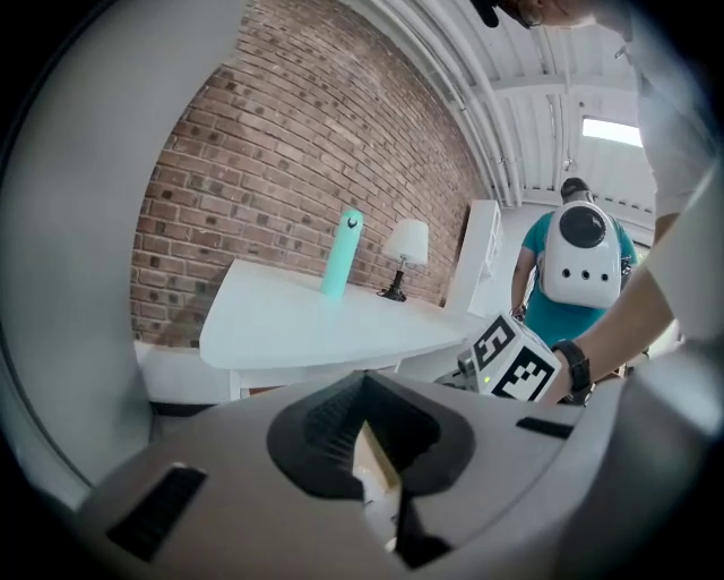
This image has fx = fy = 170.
How far does point (377, 381) lie from the point of view of this shot?
about 0.091 meters
Point (507, 293) is how far from the camera?
about 2.147 meters
How far does the camera sit from point (379, 187)?
about 0.849 meters
Using depth, how far is point (447, 279) from point (379, 187)?
about 1.234 meters
what is distance of point (438, 298) to the camera
about 1.644 meters
